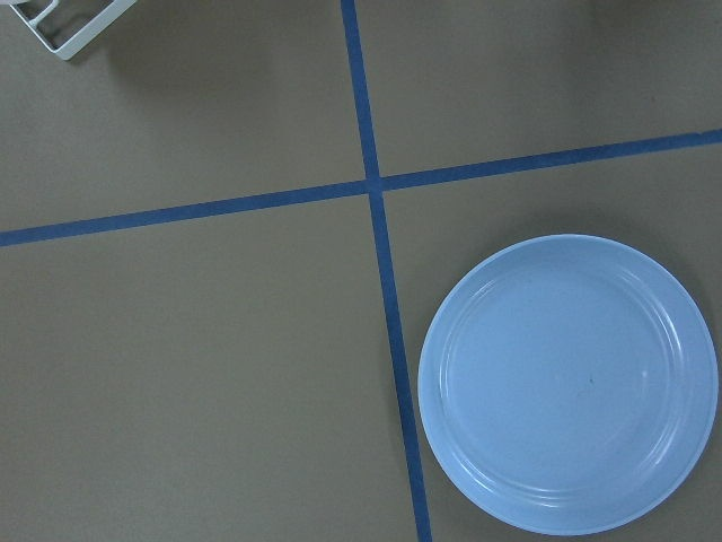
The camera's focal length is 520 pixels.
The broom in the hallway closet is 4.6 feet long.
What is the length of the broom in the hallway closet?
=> The broom in the hallway closet is 4.6 feet long.
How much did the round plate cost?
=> The photo can't show what the plate cost, so I can't tell.
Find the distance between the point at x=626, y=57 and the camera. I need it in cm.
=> 37 centimeters.
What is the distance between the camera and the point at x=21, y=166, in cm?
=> 37 centimeters.
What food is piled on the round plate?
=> There is no food on the plate; it is empty.
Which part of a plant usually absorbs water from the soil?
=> The roots usually absorb water from the soil.
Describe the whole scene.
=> A round, light blue plate sits on a flat greyish-brown surface marked with two crossing dark blue lines. The plate is at the lower right, and part of a pale, frame-like object shows at the top left corner. The rest of the surface is mostly bare.
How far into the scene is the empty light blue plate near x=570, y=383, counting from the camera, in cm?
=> 38 centimeters.
